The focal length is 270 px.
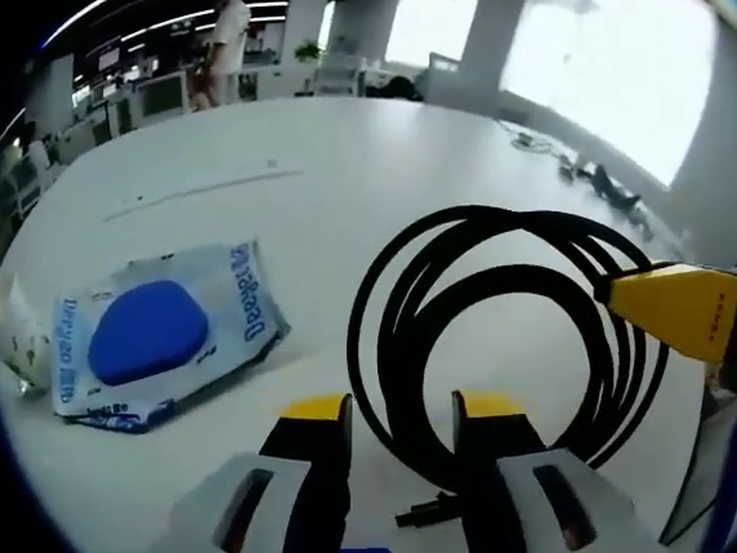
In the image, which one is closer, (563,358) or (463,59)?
(563,358)

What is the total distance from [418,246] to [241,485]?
0.761ft

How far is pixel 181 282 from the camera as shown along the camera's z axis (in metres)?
0.173

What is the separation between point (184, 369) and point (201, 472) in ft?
0.210

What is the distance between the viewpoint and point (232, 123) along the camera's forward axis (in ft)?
1.627

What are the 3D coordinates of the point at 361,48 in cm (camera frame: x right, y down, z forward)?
(-24.1, -403.4, 359.7)

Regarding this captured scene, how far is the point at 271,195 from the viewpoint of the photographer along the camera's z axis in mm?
285

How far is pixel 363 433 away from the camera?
133 millimetres

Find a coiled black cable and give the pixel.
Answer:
(387, 298)

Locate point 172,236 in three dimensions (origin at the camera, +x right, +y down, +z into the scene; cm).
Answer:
(-20.0, -4.0, 22.1)

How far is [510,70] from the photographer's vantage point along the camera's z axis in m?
1.719

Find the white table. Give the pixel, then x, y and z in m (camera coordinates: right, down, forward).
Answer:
(342, 168), at (-0.038, -0.147, 0.352)

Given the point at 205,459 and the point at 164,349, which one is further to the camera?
the point at 164,349

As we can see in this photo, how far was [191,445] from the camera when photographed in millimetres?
108

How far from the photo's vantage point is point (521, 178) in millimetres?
456

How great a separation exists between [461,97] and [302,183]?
1.153m

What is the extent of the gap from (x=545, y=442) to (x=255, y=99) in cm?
320.1

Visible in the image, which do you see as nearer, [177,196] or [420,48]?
[177,196]

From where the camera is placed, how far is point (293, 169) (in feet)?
1.097
